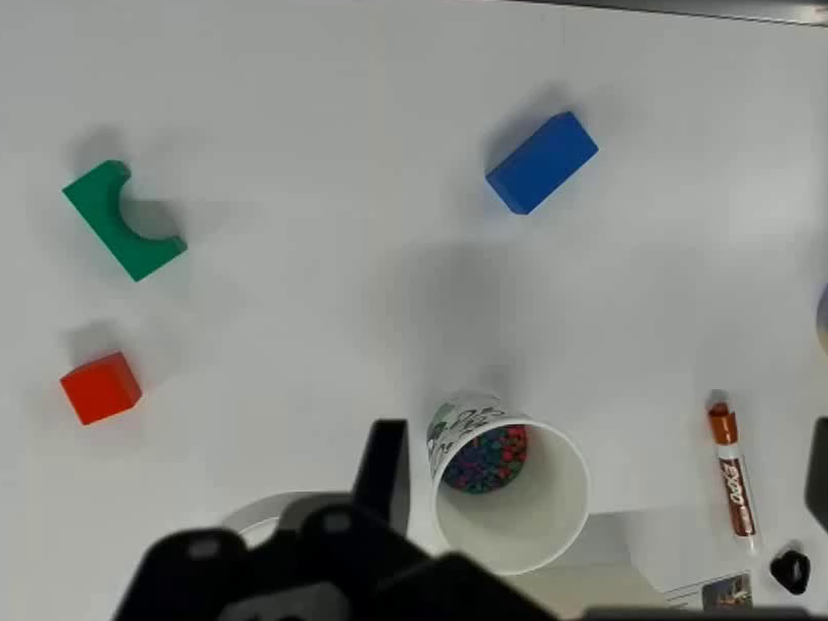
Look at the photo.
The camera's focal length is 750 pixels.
> Length of the blue block at pixel (543, 163) (longest side)?
Best guess, 0.065 metres.
> Which would the camera see as farther away: the red-brown marker or the patterned paper cup?
The red-brown marker.
> What's the distance to the red block at pixel (102, 387) from the camera position?
Depth: 0.433 metres.
